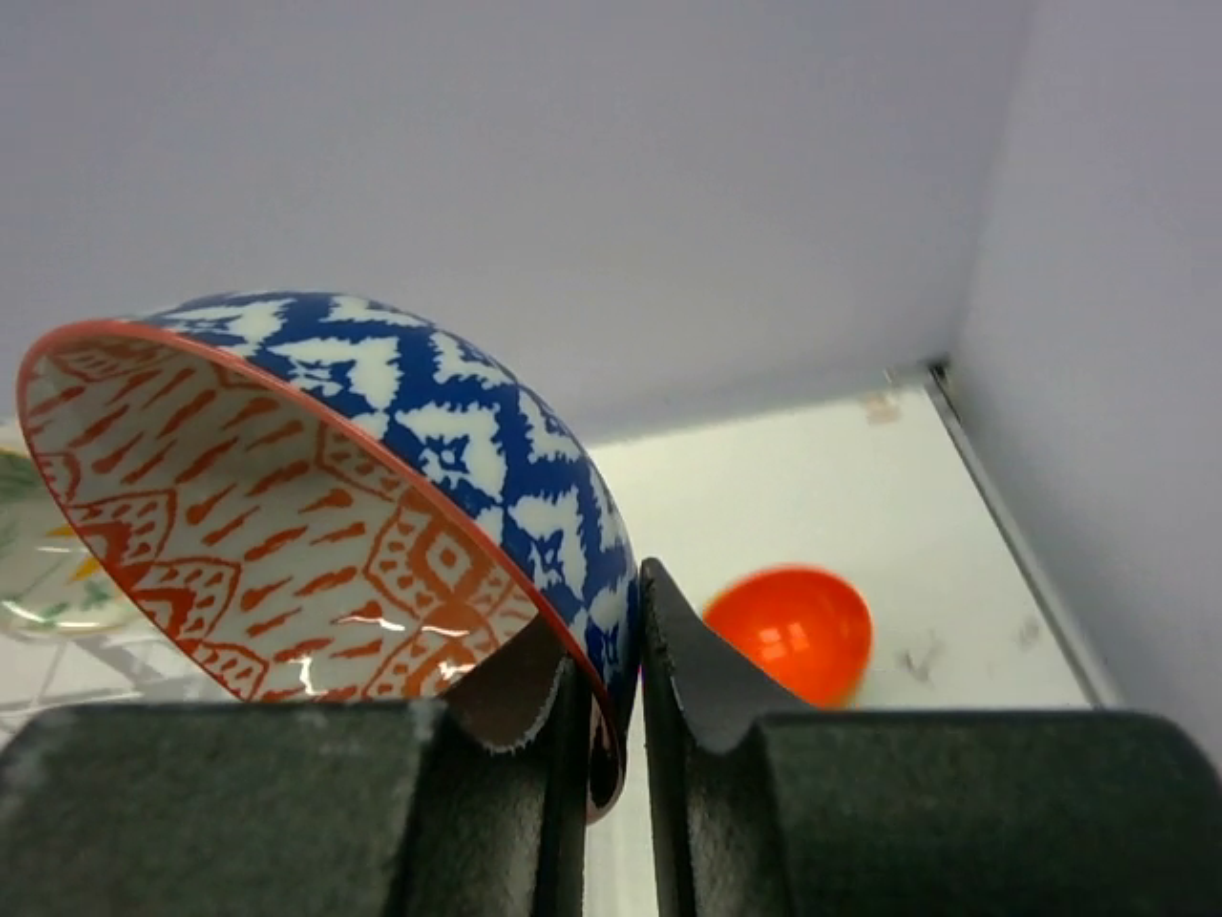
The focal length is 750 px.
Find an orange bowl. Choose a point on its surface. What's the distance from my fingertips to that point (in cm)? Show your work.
Where the fingertips would meet: pixel (619, 561), depth ≈ 14.9 cm
Orange bowl: pixel (795, 619), depth ≈ 50.0 cm
Ahead = object depth − fingertip depth = 50.0 − 14.9 = 35.1 cm
Right of the fingertips ≈ 11.4 cm
Down from the fingertips ≈ 8.2 cm
Total distance = √(ahead² + right² + down²) = √(35.1² + 11.4² + 8.2²) = 37.8 cm
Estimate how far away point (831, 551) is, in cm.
58.6
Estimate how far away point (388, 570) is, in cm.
17.5
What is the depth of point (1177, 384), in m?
0.422
